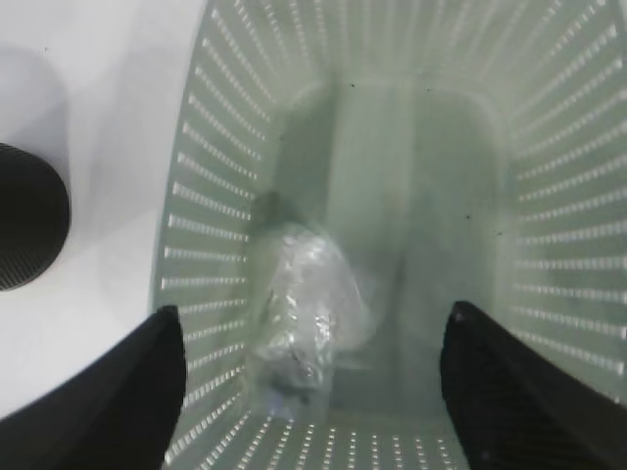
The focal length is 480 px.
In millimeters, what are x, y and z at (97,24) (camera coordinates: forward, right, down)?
(278, -125, -110)

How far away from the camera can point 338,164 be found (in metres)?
0.248

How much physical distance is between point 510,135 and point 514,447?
0.186 metres

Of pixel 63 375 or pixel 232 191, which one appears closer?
pixel 232 191

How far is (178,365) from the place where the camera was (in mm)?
114

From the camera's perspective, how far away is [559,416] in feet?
0.235

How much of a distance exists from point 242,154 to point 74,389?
0.165 m

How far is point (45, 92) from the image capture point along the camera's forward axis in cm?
27.6

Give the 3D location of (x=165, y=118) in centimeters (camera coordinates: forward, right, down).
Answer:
(26.6, -8.3, -5.4)

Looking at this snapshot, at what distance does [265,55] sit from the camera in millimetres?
226

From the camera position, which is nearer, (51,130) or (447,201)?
(447,201)

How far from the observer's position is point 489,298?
0.757ft

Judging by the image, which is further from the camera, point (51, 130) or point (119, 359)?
point (51, 130)

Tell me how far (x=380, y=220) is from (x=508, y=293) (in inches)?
2.72

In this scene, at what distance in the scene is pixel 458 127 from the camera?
242 millimetres

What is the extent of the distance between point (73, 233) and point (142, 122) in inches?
2.78

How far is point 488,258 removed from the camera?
23.4 cm

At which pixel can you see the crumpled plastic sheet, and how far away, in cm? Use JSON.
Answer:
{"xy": [306, 310], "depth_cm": 23.8}
